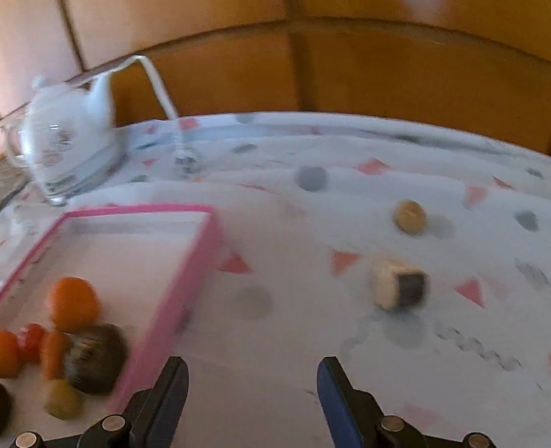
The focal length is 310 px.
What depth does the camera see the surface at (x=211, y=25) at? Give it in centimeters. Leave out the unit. 36.1
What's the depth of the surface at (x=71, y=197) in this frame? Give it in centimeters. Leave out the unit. 38.0
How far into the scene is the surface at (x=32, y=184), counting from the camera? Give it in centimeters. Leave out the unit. 48.0
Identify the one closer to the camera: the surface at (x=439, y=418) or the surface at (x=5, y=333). surface at (x=439, y=418)
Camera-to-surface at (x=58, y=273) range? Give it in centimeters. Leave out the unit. 24.3
